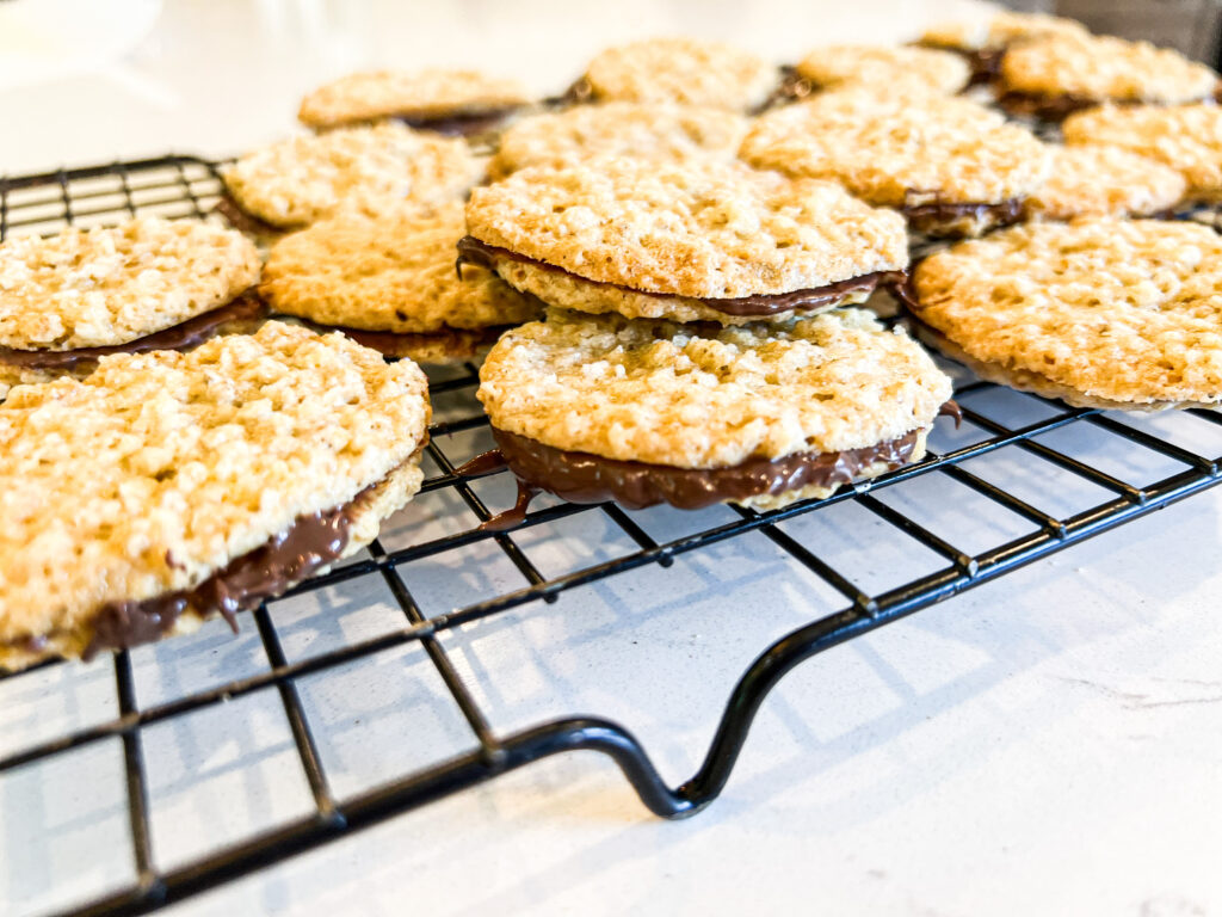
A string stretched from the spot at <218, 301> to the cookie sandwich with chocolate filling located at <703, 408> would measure 9.7cm.
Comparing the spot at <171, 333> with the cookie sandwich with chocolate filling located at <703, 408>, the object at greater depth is the spot at <171, 333>.
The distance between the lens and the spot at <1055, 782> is 16.9cm.
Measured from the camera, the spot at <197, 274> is 21.9cm away.
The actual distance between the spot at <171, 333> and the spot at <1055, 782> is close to 16.1cm.
